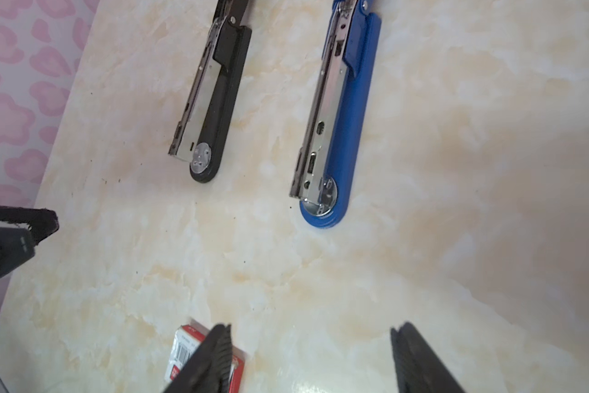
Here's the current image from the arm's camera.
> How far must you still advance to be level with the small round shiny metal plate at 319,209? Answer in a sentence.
The forward distance from the fingertips along the gripper's axis to the small round shiny metal plate at 319,209 is 0.114 metres.
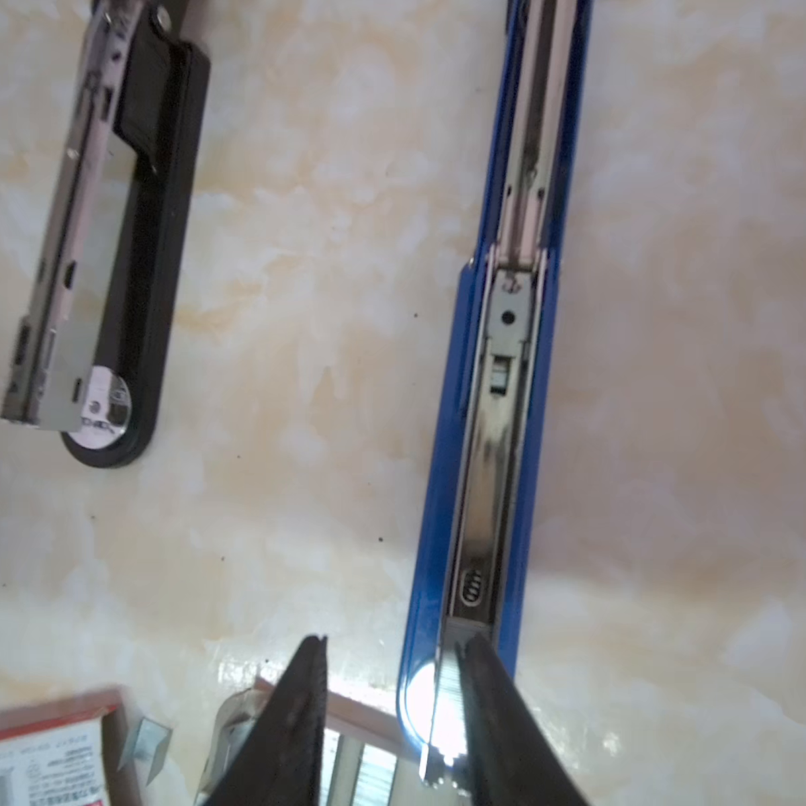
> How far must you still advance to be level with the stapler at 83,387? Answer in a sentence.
The forward distance from the fingertips along the gripper's axis to the stapler at 83,387 is 0.077 metres.
